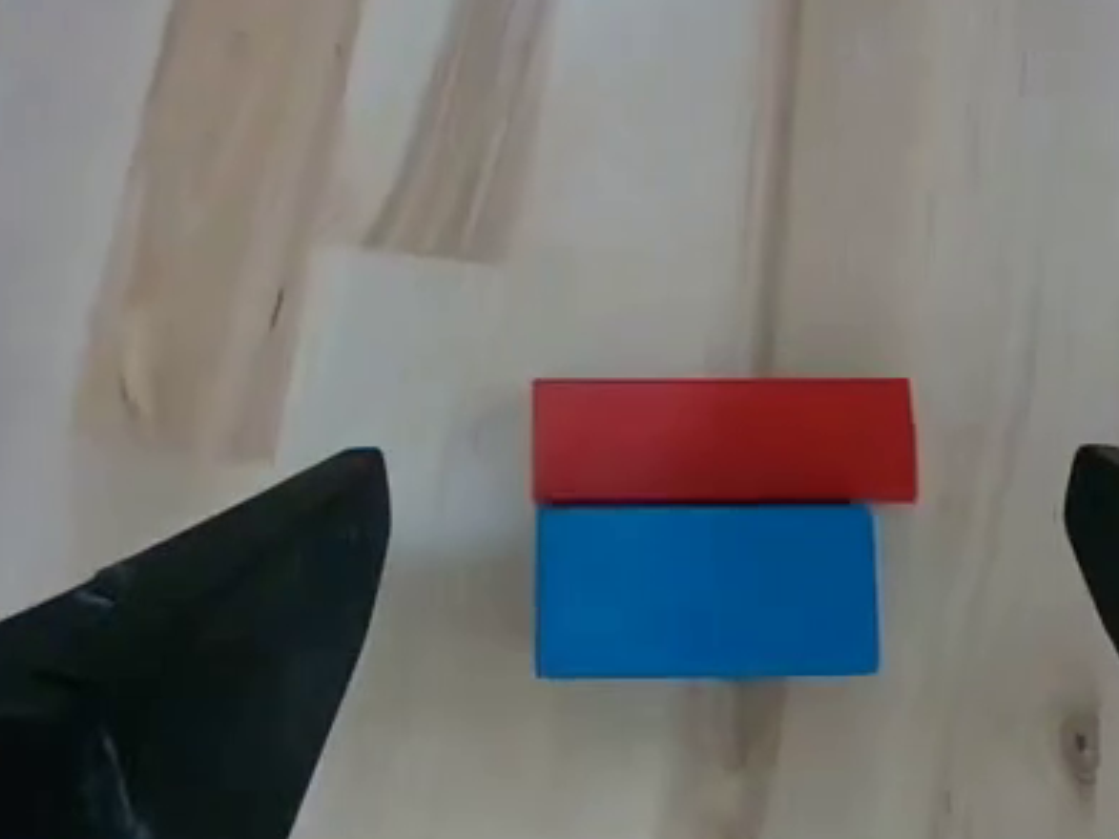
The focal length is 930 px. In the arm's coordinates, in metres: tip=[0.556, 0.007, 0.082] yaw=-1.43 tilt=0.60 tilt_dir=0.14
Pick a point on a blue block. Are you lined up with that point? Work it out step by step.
Blue block: pixel (705, 588)
Where the gripper would land if lowered straight down: (720, 517)
Error right in the image ≈ -0.003 m
Error up in the image ≈ -0.012 m
Image right, in the arm's axes = (cos(yaw), sin(yaw)) = (cos(-1.43), sin(-1.43)) = (0.140, -0.990)
Image up, in the arm's axes = (-sin(yaw), cos(yaw)) = (0.990, 0.140)
Move = error right × image right + error up × image up = -0.003 × (0.140, -0.990) + (-0.012) × (0.990, 0.140) = (-0.012, 0.001) m
New position = tip + move = (0.556, 0.007) + (-0.012, 0.001) = (0.544, 0.008) m
Distance to move = √((-0.012)² + 0.001²) = 0.012 m
Lined up (within 0.02 m)? 0.012 < 0.02, so yes
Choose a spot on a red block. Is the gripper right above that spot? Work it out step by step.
Red block: pixel (725, 436)
Where the gripper would land if lowered straight down: (720, 517)
Error right in the image ≈ 0.002 m
Error up in the image ≈ 0.016 m
Image right, in the arm's axes = (cos(yaw), sin(yaw)) = (cos(-1.43), sin(-1.43)) = (0.140, -0.990)
Image up, in the arm's axes = (-sin(yaw), cos(yaw)) = (0.990, 0.140)
Move = error right × image right + error up × image up = 0.002 × (0.140, -0.990) + 0.016 × (0.990, 0.140) = (0.016, 0.000) m
New position = tip + move = (0.556, 0.007) + (0.016, 0.000) = (0.572, 0.007) m
Distance to move = √(0.016² + 0.000²) = 0.016 m
Lined up (within 0.02 m)? 0.016 < 0.02, so yes
